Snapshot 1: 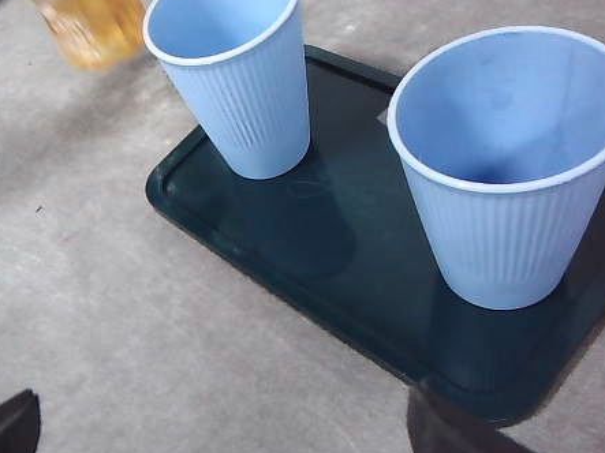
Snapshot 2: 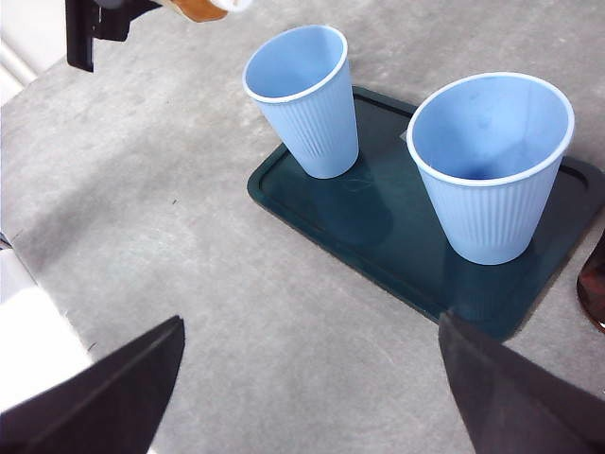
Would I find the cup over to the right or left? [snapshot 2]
right
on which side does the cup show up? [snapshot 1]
right
